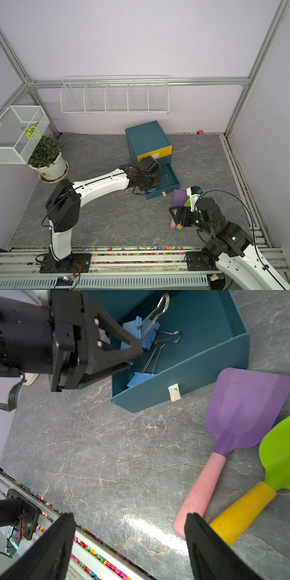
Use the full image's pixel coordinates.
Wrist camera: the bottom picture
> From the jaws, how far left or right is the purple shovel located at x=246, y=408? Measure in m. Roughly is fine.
right: 0.14
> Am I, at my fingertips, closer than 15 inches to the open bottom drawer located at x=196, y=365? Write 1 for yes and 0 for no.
1
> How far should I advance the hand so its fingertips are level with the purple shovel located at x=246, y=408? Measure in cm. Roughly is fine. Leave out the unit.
12
